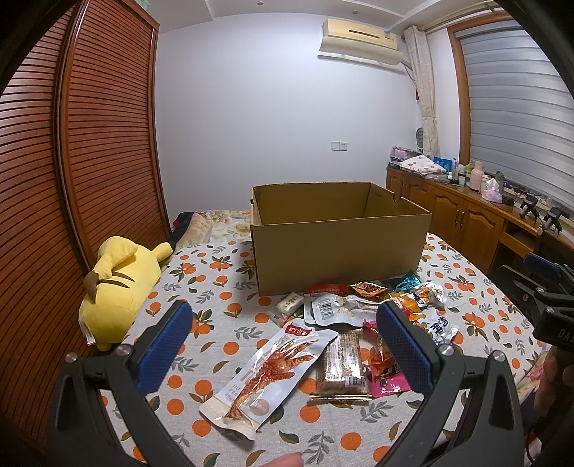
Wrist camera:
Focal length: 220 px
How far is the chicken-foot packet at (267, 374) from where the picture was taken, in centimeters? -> ~20.2 centimeters
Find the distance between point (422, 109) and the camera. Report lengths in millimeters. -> ~1629 millimeters
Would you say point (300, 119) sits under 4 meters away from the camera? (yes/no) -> yes
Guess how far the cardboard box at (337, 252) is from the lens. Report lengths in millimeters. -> ~323 millimeters
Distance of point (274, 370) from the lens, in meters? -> ~0.204 meters
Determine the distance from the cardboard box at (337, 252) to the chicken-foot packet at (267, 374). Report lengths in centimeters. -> ~19.8 centimeters
